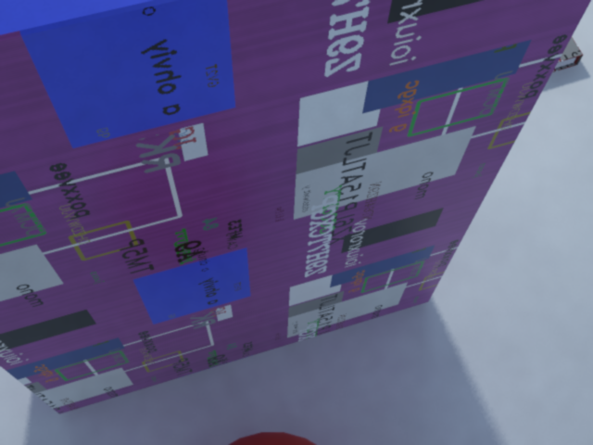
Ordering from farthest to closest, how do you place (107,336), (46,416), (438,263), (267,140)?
(46,416), (438,263), (107,336), (267,140)

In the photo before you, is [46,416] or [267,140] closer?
[267,140]

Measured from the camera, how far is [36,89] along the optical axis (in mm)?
176

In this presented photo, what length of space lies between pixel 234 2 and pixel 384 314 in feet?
0.96

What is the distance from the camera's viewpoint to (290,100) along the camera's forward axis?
213 mm

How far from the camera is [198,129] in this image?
0.21 m

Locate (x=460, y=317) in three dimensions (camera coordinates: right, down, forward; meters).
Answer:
(0.094, 0.054, 0.441)

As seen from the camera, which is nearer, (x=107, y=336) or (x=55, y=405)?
(x=107, y=336)

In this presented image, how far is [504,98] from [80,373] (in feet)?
0.76

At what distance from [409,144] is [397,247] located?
9.4 centimetres

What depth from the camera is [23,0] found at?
0.16 meters

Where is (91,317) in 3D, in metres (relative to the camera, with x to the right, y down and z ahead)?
(-0.081, 0.038, 0.307)

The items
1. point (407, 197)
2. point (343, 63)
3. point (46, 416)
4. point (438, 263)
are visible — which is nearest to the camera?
point (343, 63)

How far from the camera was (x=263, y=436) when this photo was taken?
1.168ft

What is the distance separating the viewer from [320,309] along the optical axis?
391 millimetres

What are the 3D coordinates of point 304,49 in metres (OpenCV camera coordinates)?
(0.002, -0.043, 0.195)

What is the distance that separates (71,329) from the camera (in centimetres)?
31.1

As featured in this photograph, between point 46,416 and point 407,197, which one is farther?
point 46,416

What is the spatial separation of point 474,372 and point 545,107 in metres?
0.19

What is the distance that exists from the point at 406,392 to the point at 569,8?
10.10 inches

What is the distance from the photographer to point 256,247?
11.68 inches

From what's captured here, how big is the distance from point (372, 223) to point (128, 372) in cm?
15.4

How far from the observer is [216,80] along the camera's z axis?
0.638 ft
